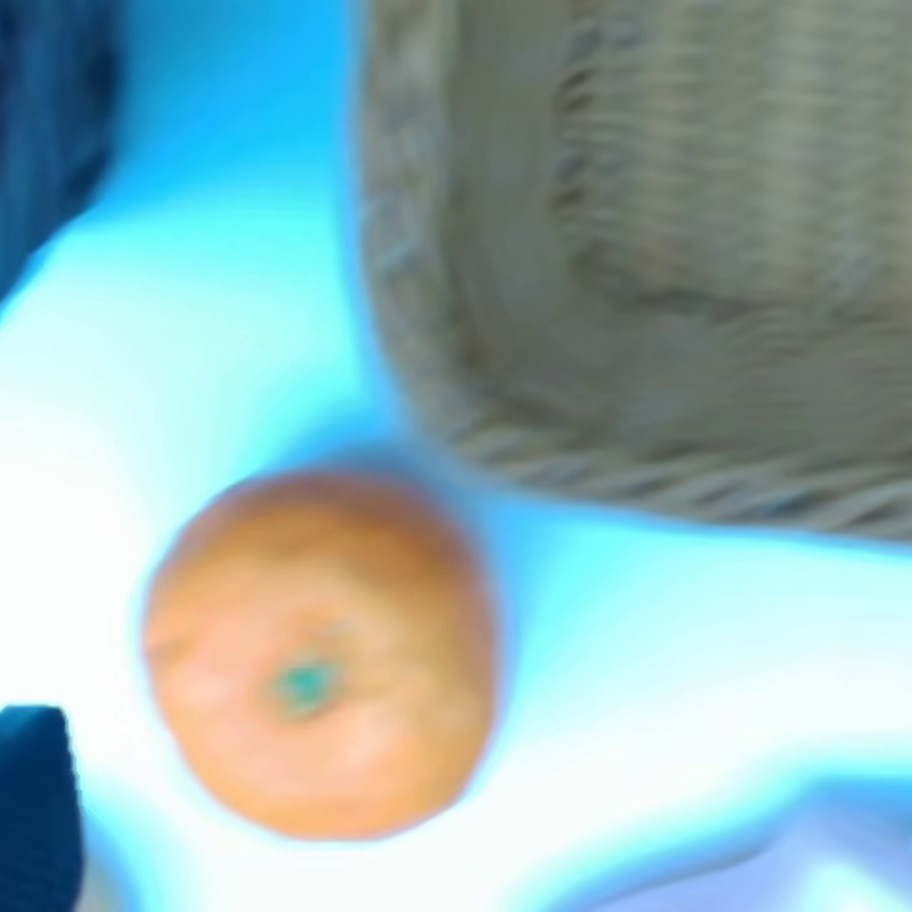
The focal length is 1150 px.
Which edge of the photo, left or right, is the tan basket at (x=714, y=258) farther from? Answer in JSON.
Answer:
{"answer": "left"}
Which way should the tan basket at (x=714, y=258) slide to reach the farther side edge of the photo, right or left? Answer in JSON.
Answer:
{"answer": "left"}
